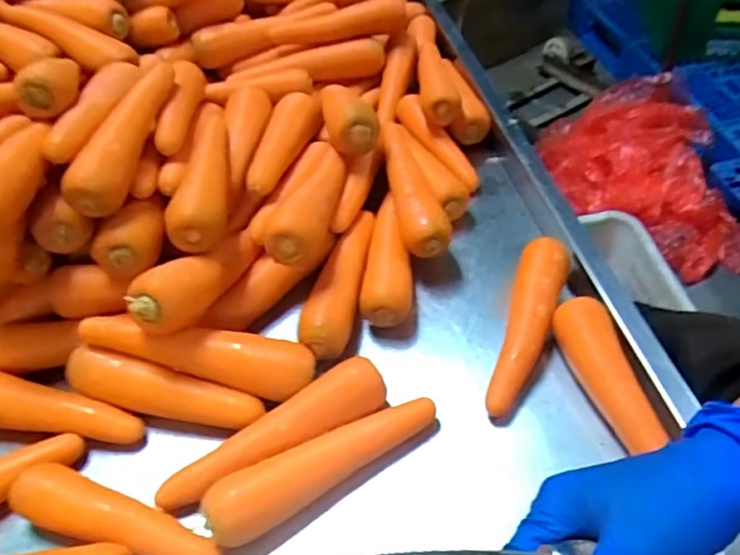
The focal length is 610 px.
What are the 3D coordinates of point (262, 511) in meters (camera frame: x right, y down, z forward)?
(-0.074, 0.163, 0.432)

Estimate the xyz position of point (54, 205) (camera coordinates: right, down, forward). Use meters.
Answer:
(-0.266, -0.061, 0.535)

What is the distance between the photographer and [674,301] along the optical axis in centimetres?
126.8

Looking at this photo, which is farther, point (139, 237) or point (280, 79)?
point (280, 79)

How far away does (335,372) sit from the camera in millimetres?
494

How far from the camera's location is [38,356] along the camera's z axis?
546 mm

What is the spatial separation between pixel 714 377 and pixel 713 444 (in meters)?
0.295

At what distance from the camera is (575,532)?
0.872 feet

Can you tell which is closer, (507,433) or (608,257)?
(507,433)

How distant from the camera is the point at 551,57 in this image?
2.187 metres

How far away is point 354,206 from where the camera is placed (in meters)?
0.620

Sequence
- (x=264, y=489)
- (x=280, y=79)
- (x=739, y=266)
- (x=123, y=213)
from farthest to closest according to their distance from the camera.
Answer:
(x=739, y=266), (x=280, y=79), (x=123, y=213), (x=264, y=489)

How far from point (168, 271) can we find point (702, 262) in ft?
4.866

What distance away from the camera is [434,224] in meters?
0.580

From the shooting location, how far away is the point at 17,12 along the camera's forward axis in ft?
2.358

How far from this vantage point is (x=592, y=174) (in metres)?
1.667

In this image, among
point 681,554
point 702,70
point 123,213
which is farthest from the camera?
point 702,70

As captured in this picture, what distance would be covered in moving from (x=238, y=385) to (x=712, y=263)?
1457mm

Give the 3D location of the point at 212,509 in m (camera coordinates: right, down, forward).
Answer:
(-0.109, 0.161, 0.431)

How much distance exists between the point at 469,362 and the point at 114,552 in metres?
0.313

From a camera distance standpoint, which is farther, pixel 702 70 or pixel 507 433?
pixel 702 70

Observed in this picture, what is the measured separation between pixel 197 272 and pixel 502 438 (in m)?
0.284

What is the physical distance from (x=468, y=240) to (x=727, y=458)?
15.89 inches
